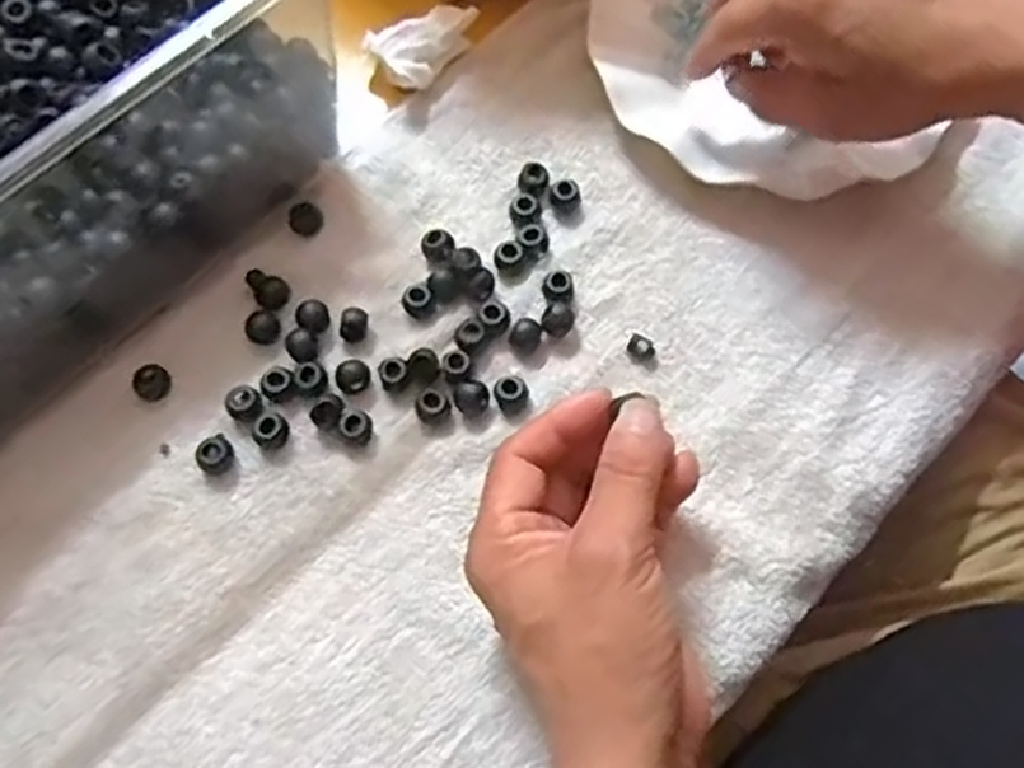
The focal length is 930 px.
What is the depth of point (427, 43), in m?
0.465
